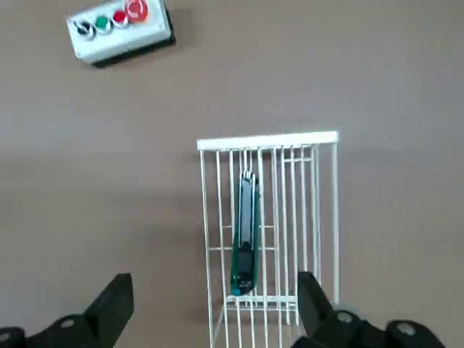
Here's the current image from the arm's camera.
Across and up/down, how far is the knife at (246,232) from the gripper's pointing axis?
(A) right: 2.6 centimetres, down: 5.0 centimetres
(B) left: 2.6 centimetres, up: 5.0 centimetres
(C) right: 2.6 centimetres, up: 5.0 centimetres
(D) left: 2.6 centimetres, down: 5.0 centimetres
(A)
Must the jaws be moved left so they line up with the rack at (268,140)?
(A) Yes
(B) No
(B)
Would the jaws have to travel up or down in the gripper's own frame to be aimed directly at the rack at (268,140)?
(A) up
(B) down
(A)
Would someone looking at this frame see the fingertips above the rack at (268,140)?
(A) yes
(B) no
(B)
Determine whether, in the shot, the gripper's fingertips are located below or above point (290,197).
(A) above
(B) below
(B)
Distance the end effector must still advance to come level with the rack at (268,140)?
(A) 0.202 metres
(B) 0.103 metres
(A)
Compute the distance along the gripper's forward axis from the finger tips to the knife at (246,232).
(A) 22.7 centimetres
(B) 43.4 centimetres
(A)
